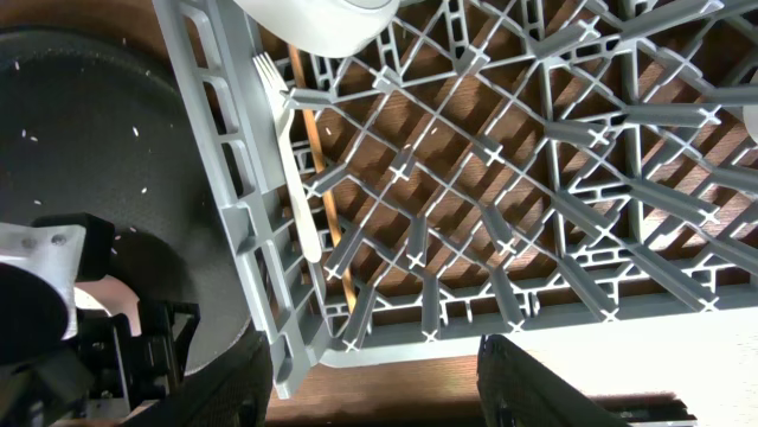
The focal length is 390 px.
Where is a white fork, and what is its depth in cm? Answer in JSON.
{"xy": [275, 84], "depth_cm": 28.2}
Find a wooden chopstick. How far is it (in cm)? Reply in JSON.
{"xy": [312, 129], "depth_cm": 29.0}
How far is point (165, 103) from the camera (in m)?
0.32
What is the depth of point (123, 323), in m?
0.24
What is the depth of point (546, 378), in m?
0.07
